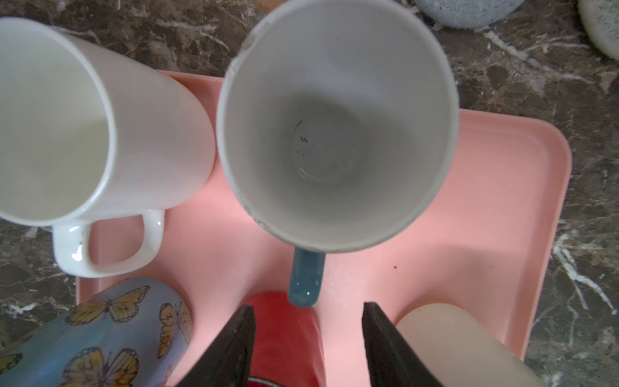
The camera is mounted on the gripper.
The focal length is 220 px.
What's the offset between my fingertips and the light blue cup seen at (119, 340), per axis of my own frame? 115 millimeters to the left, then 48 millimeters down, then 20 millimeters forward
From fingertips to the tray seen at (469, 257), what's the distance? Roughly 162 millimeters
